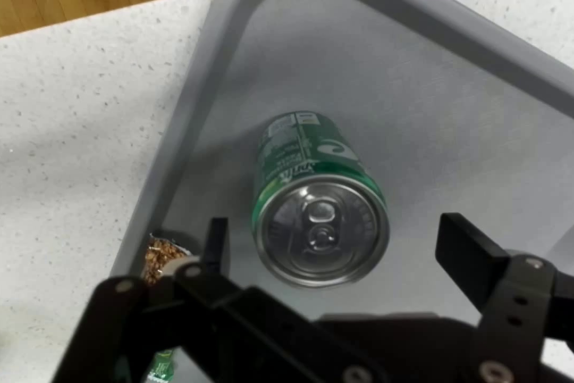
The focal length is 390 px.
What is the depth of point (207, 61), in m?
0.212
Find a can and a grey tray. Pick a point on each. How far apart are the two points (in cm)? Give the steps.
Can: at (319, 221), depth ≈ 15.3 cm
Grey tray: at (463, 113), depth ≈ 24.2 cm
Gap in the image plane ≈ 11.9 cm
Depth gap = 24.2 − 15.3 = 8.9 cm
Total distance = √(gap in the image plane² + depth gap²) = √(11.9² + 8.9²) = 14.9 cm
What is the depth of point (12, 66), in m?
0.229
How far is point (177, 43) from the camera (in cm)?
22.5
